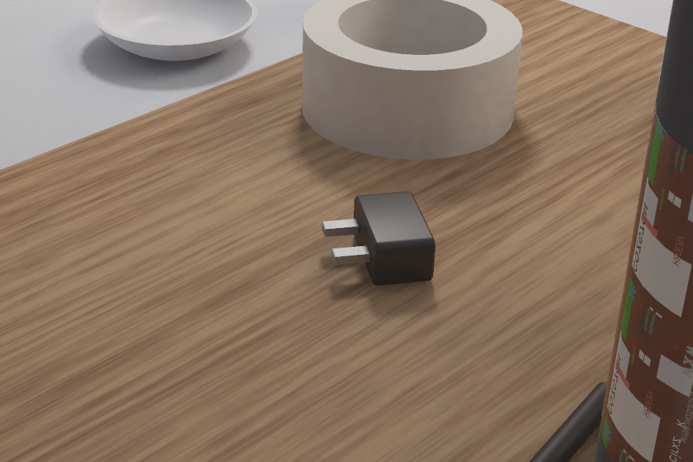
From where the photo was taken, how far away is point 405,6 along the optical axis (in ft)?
2.230

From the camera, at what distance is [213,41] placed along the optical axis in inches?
27.24

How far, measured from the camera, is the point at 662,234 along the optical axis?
33.5 centimetres

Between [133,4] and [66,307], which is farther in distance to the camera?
[133,4]

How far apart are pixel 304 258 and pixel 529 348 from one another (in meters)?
0.108

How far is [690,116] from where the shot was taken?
0.315 m

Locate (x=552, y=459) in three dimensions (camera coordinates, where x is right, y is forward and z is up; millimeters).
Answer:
(70, 428, -77)

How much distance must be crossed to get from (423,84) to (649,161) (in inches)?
10.59

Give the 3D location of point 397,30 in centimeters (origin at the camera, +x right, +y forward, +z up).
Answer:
(2.8, 68.7, 10.9)

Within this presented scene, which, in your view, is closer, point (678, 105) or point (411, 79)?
point (678, 105)

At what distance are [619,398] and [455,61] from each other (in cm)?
26.9

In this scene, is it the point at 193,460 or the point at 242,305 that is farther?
the point at 242,305

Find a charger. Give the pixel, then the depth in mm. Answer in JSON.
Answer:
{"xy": [387, 239], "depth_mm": 521}

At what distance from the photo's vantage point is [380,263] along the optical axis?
20.48 inches

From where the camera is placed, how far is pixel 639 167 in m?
0.623

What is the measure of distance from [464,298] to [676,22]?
223 millimetres

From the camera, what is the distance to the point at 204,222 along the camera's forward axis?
568mm

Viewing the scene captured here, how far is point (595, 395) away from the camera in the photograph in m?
0.456
